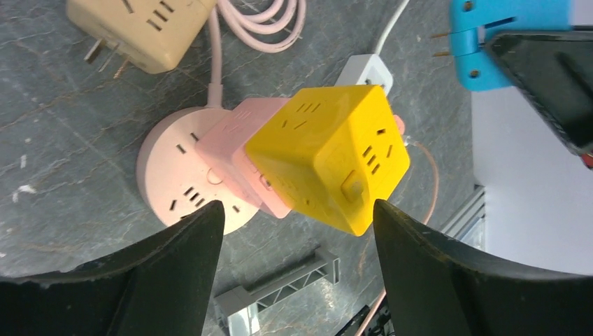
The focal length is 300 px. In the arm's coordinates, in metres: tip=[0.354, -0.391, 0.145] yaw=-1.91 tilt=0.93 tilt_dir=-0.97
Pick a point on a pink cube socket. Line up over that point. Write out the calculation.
Pink cube socket: at (221, 145)
Where the gripper would land: (250, 188)
Offset right in the image ~ -0.010 m
Offset up in the image ~ 0.026 m
Image right, in the arm's axes = (cos(yaw), sin(yaw)) = (cos(-1.91), sin(-1.91)) = (-0.333, -0.943)
Image up, in the arm's axes = (-sin(yaw), cos(yaw)) = (0.943, -0.333)
Move = offset right * image right + offset up * image up = -0.010 * (-0.333, -0.943) + 0.026 * (0.943, -0.333) = (0.028, 0.001) m
Goal = tip + move = (0.354, -0.391) + (0.028, 0.001) = (0.382, -0.390) m
Distance to move = sqrt(0.028**2 + 0.001**2) = 0.028 m
Already lined up (within 0.02 m)? 0.028 >= 0.02, so no
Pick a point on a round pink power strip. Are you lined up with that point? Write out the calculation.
Round pink power strip: at (180, 185)
Where the gripper would land: (250, 188)
Offset right in the image ~ -0.026 m
Offset up in the image ~ -0.004 m
Image right, in the arm's axes = (cos(yaw), sin(yaw)) = (cos(-1.91), sin(-1.91)) = (-0.333, -0.943)
Image up, in the arm's axes = (-sin(yaw), cos(yaw)) = (0.943, -0.333)
Move = offset right * image right + offset up * image up = -0.026 * (-0.333, -0.943) + (-0.004) * (0.943, -0.333) = (0.005, 0.026) m
Goal = tip + move = (0.354, -0.391) + (0.005, 0.026) = (0.359, -0.365) m
Distance to move = sqrt(0.005**2 + 0.026**2) = 0.026 m
Lined up (within 0.02 m)? 0.026 >= 0.02, so no
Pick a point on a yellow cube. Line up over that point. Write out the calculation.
Yellow cube: at (326, 150)
Where the gripper would land: (250, 188)
Offset right in the image ~ 0.004 m
Offset up in the image ~ 0.029 m
Image right, in the arm's axes = (cos(yaw), sin(yaw)) = (cos(-1.91), sin(-1.91)) = (-0.333, -0.943)
Image up, in the arm's axes = (-sin(yaw), cos(yaw)) = (0.943, -0.333)
Move = offset right * image right + offset up * image up = 0.004 * (-0.333, -0.943) + 0.029 * (0.943, -0.333) = (0.026, -0.013) m
Goal = tip + move = (0.354, -0.391) + (0.026, -0.013) = (0.380, -0.404) m
Distance to move = sqrt(0.026**2 + (-0.013)**2) = 0.029 m
Already lined up (within 0.02 m)? 0.029 >= 0.02, so no
